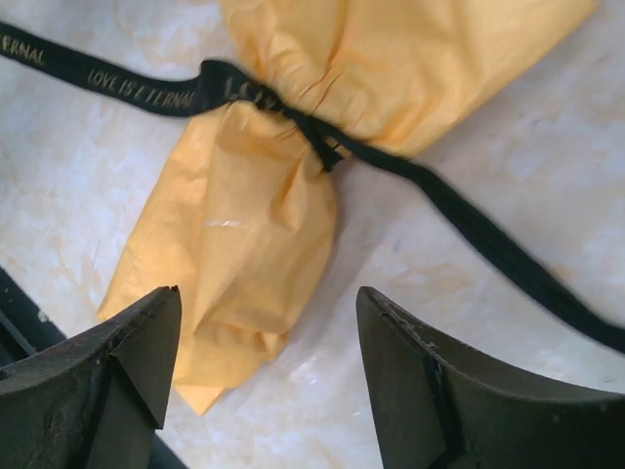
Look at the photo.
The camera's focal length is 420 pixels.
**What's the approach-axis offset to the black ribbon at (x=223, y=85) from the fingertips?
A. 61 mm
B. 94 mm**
B

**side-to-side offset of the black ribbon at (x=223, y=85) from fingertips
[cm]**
2.0 cm to the left

